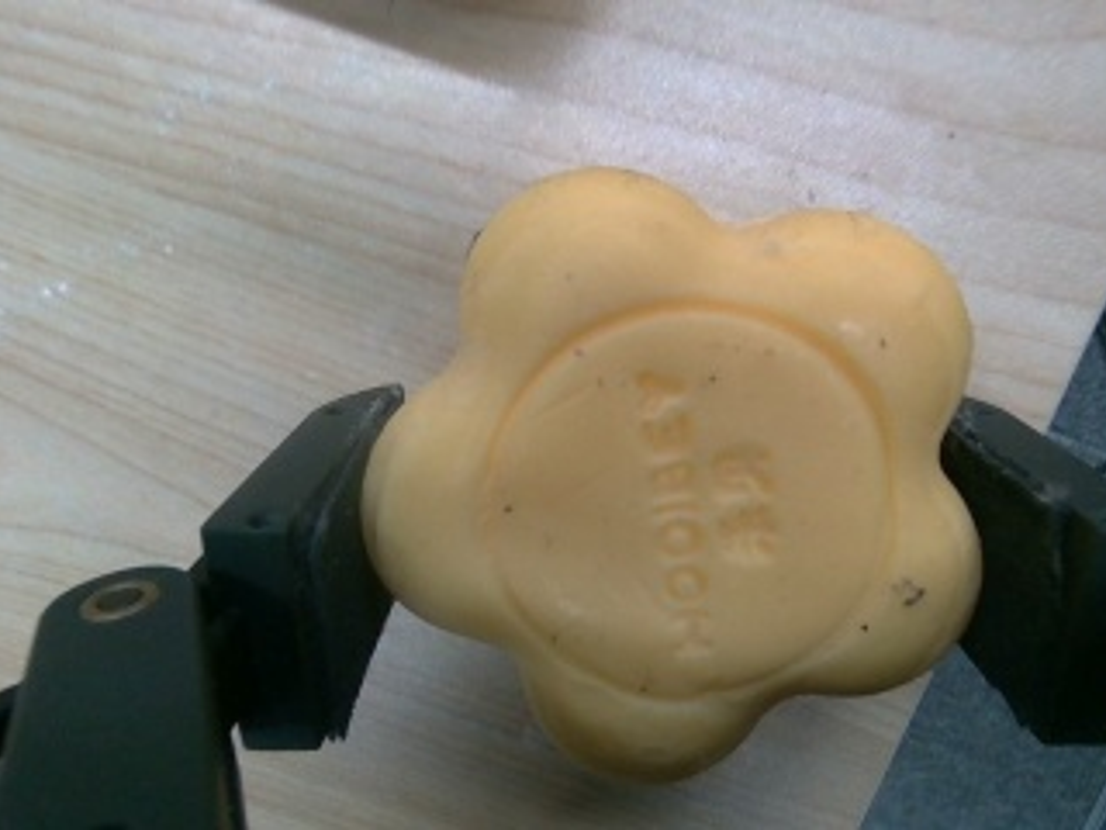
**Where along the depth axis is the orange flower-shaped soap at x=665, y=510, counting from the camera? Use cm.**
About 6.6 cm.

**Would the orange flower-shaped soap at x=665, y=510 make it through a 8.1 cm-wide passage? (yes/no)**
Yes

